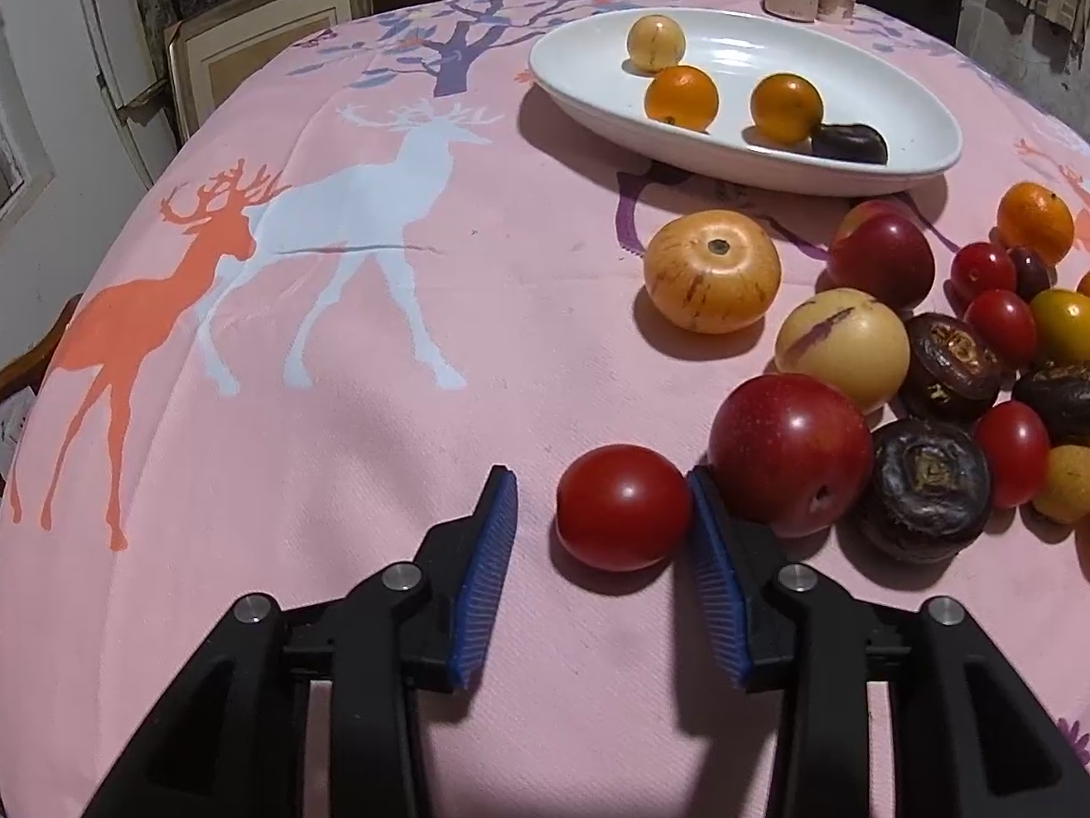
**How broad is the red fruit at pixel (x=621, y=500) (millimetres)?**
Around 29 mm

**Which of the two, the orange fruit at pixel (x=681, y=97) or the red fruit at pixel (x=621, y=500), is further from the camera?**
The orange fruit

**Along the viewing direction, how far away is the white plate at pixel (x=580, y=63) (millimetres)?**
Around 283 mm

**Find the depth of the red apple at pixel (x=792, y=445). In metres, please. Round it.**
Around 0.10 m

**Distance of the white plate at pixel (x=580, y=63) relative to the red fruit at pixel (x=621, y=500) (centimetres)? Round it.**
Around 28 cm

